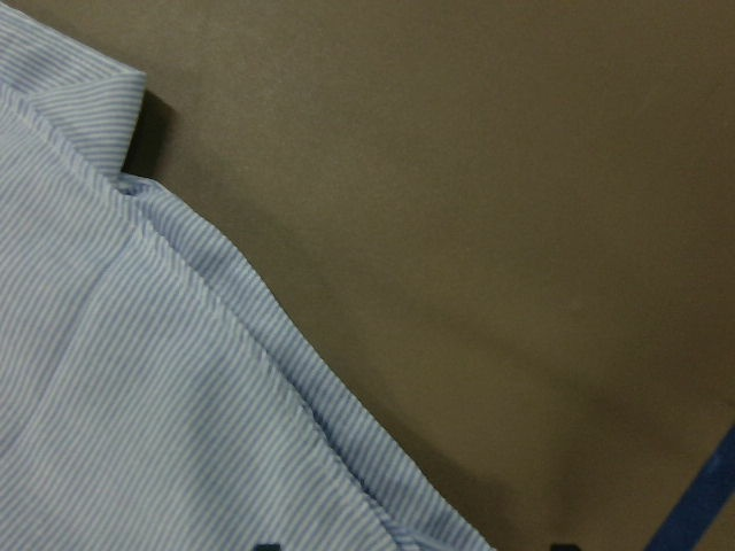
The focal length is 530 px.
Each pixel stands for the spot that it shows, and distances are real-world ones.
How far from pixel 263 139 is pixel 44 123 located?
81mm

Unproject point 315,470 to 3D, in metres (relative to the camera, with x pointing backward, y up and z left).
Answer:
(-0.156, -0.058, 0.016)

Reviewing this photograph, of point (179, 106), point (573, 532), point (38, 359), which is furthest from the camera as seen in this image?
point (179, 106)

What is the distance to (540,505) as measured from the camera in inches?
6.14

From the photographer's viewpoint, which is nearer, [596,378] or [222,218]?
[596,378]

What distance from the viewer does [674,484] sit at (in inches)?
5.97

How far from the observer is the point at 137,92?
192mm

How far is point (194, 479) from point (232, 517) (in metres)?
0.02

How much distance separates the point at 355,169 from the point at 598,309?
9.1cm

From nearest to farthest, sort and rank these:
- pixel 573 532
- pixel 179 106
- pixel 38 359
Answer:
pixel 573 532, pixel 38 359, pixel 179 106

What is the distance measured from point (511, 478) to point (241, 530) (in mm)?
81

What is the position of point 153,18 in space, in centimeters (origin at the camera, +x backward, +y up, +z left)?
(-20.9, 10.1, 8.5)

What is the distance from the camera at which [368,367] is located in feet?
0.56

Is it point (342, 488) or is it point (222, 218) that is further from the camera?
point (222, 218)

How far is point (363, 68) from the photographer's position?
0.625ft

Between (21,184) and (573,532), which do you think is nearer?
(573,532)

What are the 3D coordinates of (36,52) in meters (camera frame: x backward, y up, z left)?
(-0.209, 0.088, 0.132)

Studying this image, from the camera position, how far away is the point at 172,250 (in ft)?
0.58

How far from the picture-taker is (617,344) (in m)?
0.16

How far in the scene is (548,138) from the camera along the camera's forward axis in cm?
17.6

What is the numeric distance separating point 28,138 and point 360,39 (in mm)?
127

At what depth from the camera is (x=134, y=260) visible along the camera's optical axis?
177 mm

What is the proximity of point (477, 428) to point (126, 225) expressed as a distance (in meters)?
0.13
